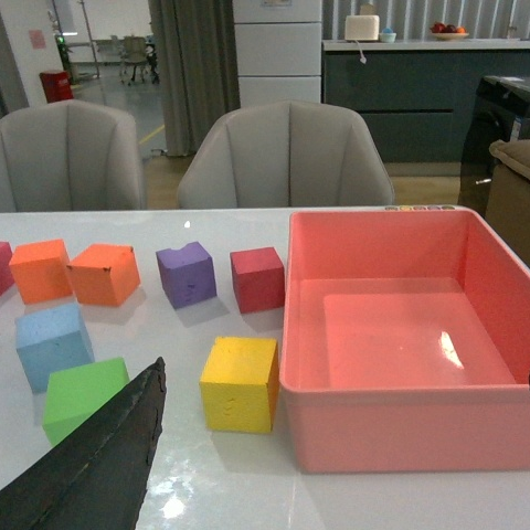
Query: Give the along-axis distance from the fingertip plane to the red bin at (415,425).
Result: About 15.2 centimeters.
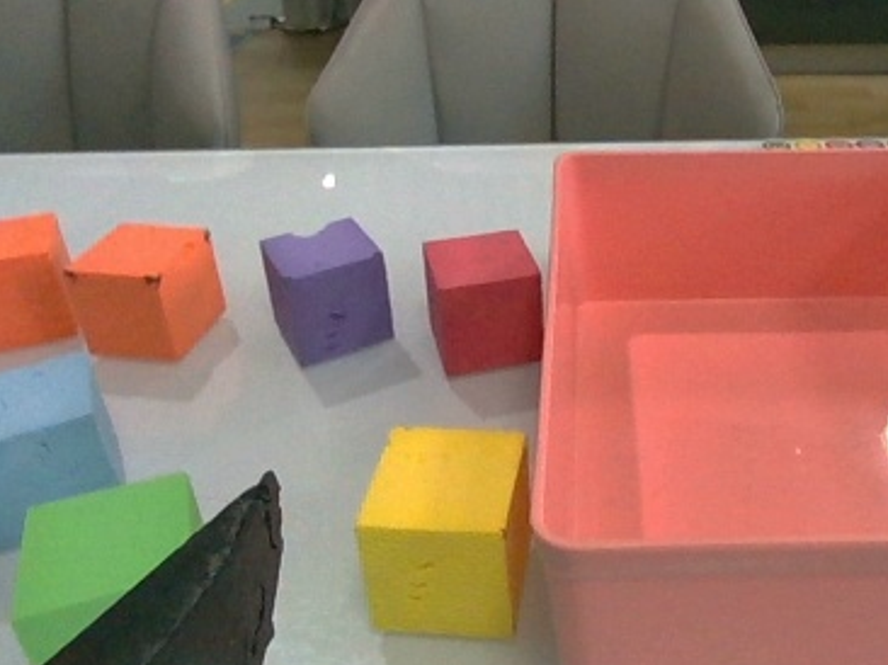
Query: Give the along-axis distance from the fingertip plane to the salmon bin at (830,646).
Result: About 15.4 centimeters.
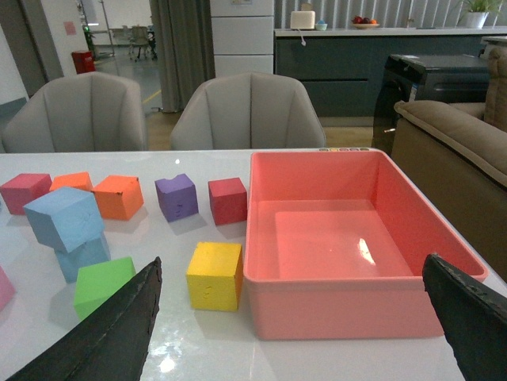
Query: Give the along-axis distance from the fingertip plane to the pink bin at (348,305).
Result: About 15.3 centimeters.
